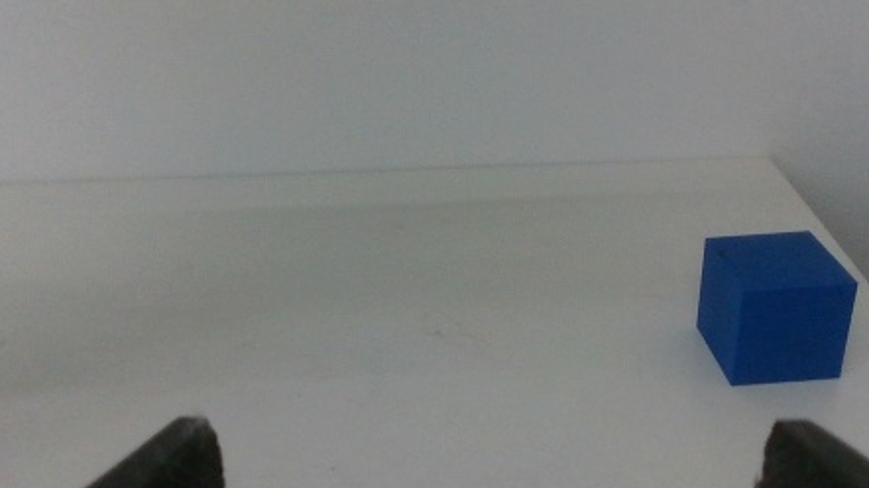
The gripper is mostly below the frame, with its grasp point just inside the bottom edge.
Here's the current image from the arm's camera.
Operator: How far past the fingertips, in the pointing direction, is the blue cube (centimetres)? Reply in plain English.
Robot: Estimated 24.9 cm.
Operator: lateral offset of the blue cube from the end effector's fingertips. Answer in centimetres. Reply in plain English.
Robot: From here, 13.3 cm right.
